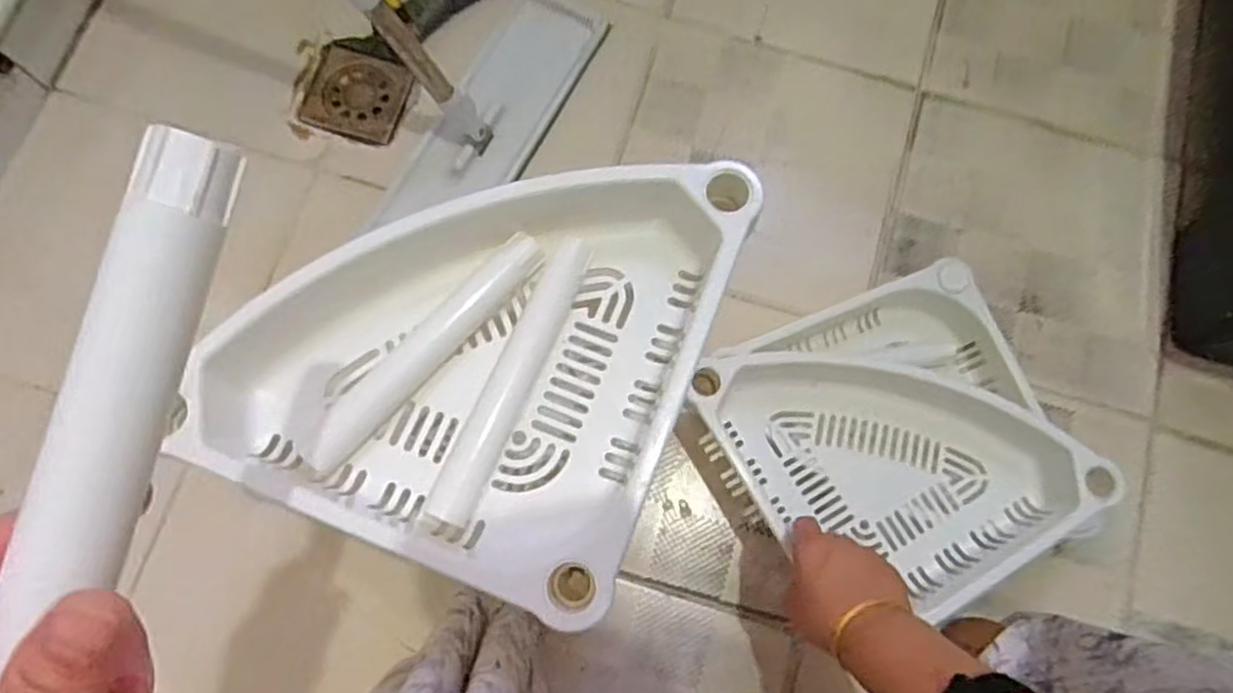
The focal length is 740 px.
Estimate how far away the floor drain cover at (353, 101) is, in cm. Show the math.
Edge pixels: (301, 82), (404, 114)
Actual size ≈ 11.9 cm
Apparent size = √((404 - 301)² + (114 - 82)²) = 108 px
Depth = focal length · actual size / apparent size = 740 · 11.9 / 108 = 81.5 cm
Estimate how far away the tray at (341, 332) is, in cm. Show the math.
Edge pixels: (735, 160), (552, 629)
Actual size ≈ 30.2 cm
Apparent size = √((735 - 552)² + (629 - 160)²) = 503 px
Depth = focal length · actual size / apparent size = 740 · 30.2 / 503 = 44.4 cm
